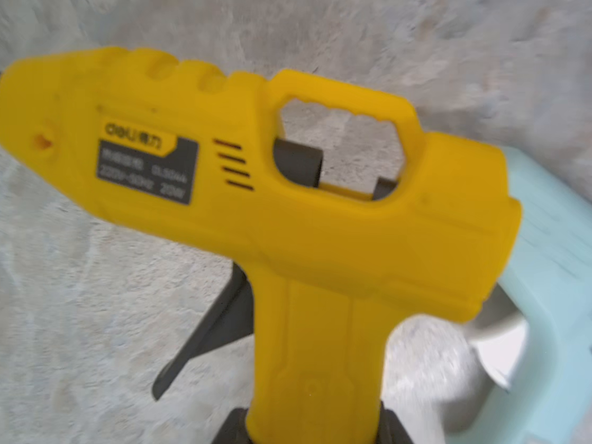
- Tell me the depth offset from the spot at column 79, row 179 to the spot at column 579, row 61.
- 4.9 centimetres
- I'm trying to tell which is farther from the camera, the spot at column 340, row 359 or the spot at column 140, row 40.
- the spot at column 140, row 40
- Given 10 centimetres, is the spot at column 329, row 327 nearer the camera than that?
- yep
- Can you estimate how far the spot at column 579, row 61 is from the spot at column 293, row 238?
- 13.0 centimetres
- Give the 3D distance separating the spot at column 454, row 197 and the spot at column 140, row 40.
- 14.4 centimetres
- Could you estimate how far the spot at column 454, row 197 is from the camera?
- 6.2 centimetres
- In this picture, how far from the camera is the spot at column 293, row 238?
- 6.6 centimetres
